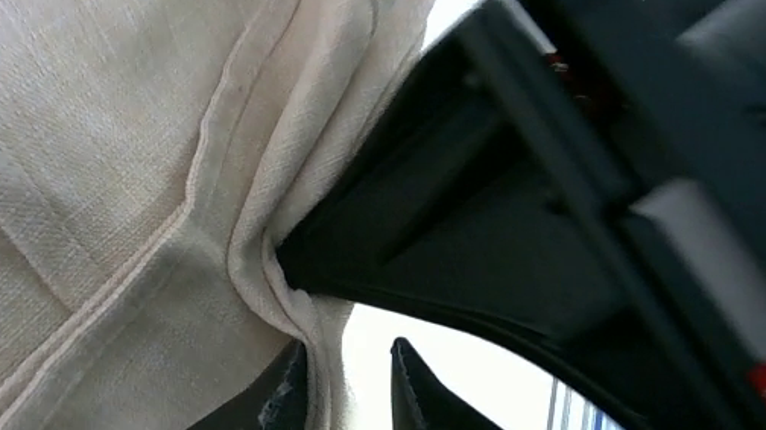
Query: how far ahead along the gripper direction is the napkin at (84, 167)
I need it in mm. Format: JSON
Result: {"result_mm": 20}
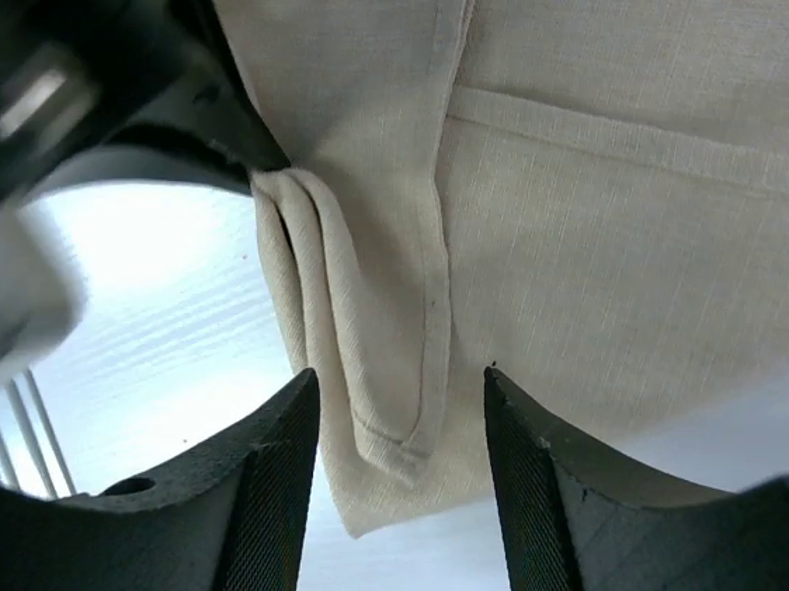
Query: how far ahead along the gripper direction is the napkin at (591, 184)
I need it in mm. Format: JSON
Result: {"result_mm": 59}
